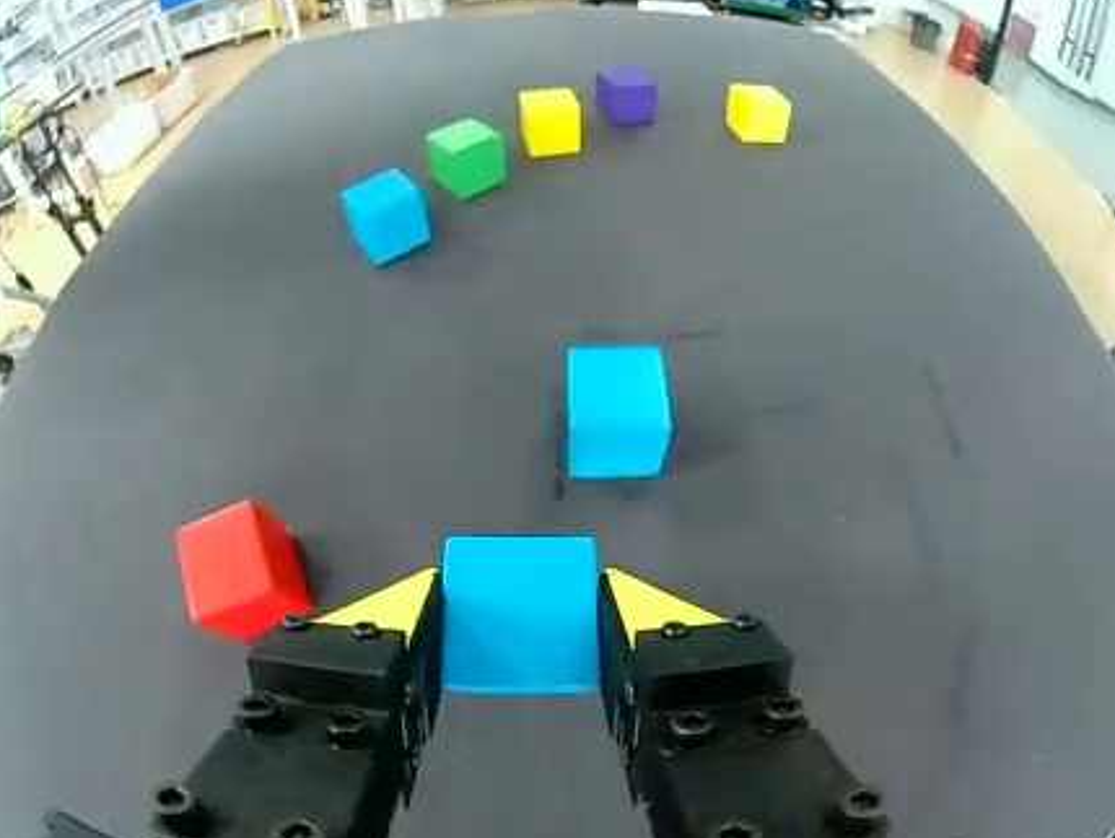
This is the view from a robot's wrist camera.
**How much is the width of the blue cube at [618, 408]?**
3.1 cm

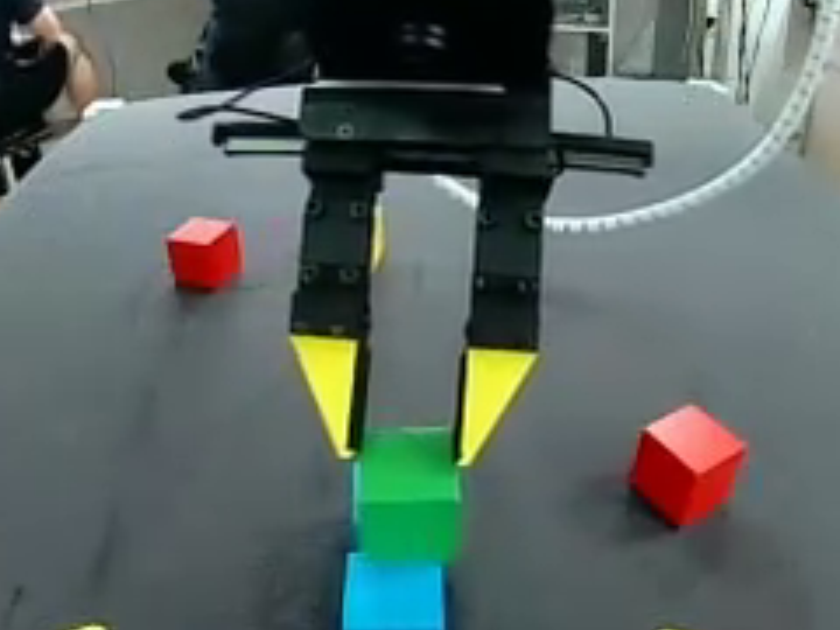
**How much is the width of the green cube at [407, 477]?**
3.0 cm

